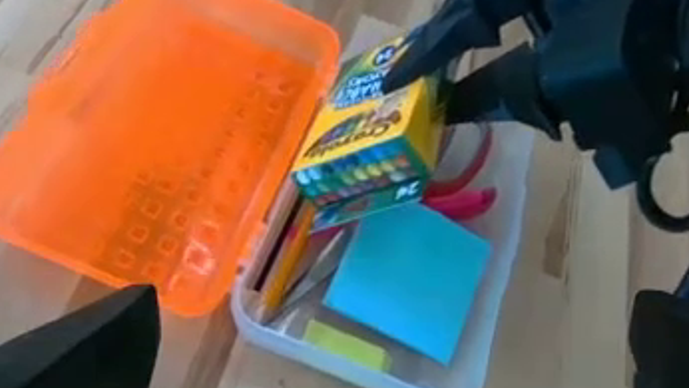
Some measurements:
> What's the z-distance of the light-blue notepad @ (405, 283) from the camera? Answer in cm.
Approx. 35.3 centimeters
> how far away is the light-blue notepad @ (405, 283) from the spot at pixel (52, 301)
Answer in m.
Approx. 0.186 meters
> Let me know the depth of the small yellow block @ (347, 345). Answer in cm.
Approx. 34.5 centimeters
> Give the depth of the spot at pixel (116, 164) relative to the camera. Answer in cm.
Approx. 38.1 centimeters
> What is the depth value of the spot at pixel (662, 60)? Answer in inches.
Approx. 10.4 inches
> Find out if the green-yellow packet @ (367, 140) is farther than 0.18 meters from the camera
Yes
